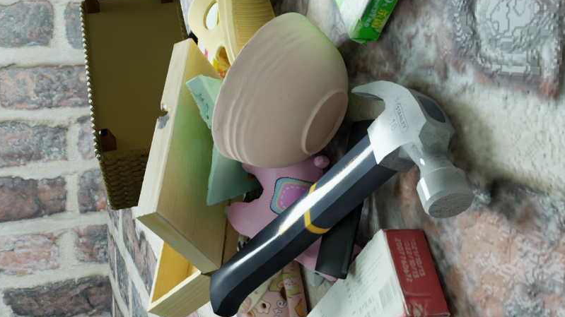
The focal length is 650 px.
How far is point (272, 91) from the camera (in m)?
0.56
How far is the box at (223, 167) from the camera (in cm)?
73.3
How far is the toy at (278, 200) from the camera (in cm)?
65.5
